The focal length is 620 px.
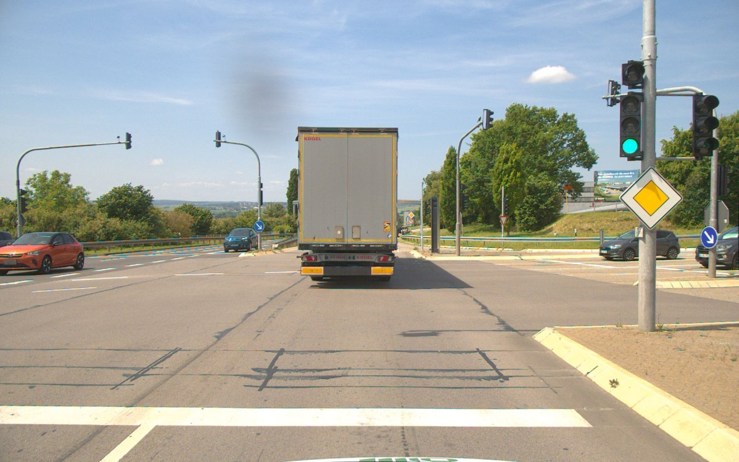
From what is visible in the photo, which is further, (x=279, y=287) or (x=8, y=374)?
(x=279, y=287)

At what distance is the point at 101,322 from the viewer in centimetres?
999

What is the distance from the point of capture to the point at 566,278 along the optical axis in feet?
66.3

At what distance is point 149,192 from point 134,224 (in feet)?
14.6

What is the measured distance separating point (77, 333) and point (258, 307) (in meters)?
3.85

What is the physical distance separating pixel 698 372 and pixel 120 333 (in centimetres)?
752

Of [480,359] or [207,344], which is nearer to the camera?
[480,359]

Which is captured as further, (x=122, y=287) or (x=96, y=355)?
(x=122, y=287)

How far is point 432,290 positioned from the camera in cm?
1592

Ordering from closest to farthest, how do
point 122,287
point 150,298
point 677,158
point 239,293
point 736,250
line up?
point 150,298 < point 239,293 < point 122,287 < point 736,250 < point 677,158

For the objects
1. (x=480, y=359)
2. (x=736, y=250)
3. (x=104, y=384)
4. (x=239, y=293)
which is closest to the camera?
(x=104, y=384)

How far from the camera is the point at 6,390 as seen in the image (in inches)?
234

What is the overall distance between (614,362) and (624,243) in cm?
2554

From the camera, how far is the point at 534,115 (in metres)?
69.6

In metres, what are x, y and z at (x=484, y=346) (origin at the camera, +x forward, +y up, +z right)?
(8.19, -1.49, 1.44)

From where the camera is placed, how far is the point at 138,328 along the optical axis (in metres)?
9.67

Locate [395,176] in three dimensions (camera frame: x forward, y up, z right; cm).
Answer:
(1536, 119, 49)

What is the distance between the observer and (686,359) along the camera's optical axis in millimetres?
6782

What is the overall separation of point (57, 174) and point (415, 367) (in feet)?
236

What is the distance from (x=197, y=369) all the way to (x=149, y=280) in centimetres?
1244

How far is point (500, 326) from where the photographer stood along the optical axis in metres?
9.95

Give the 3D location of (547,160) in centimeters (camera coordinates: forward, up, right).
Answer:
(6507, 665, 1802)

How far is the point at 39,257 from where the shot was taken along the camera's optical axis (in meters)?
22.3
